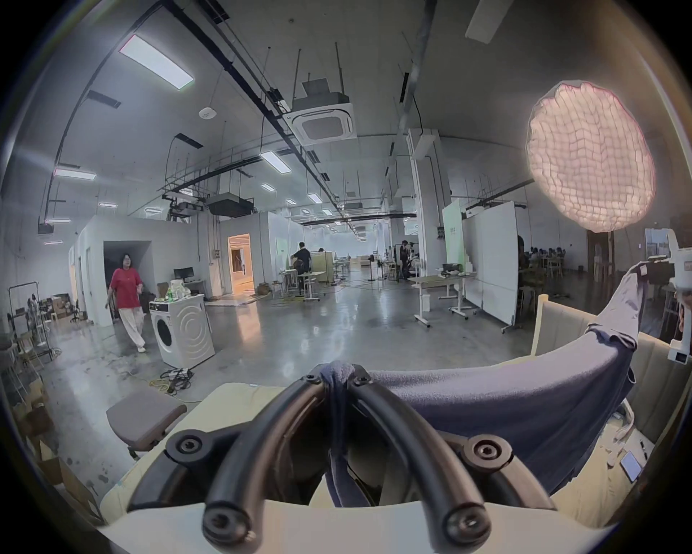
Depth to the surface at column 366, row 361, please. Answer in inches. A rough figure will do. Depth: 87in.
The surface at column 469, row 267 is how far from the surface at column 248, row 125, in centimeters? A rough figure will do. Around 639cm, point to point.
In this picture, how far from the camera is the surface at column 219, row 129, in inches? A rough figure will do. Depth: 157in.
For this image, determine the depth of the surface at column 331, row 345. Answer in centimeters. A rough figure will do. Around 273cm.
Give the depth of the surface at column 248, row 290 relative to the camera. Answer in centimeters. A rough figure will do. Depth: 692cm.
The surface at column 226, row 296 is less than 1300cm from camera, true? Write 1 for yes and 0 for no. 1
